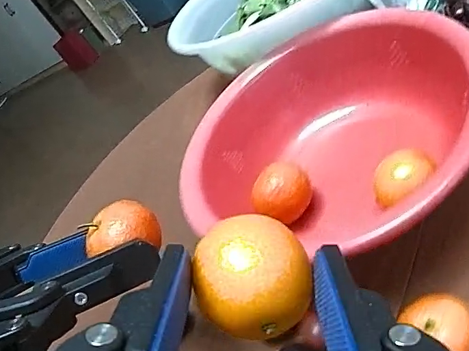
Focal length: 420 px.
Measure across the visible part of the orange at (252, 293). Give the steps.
Real size ≈ 3.8 cm
Edge pixels: (252, 214), (252, 339)
Size in pixels = 339 − 214 = 125 px
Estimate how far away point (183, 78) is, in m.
1.854
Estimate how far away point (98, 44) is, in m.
3.090
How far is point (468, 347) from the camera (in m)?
0.139
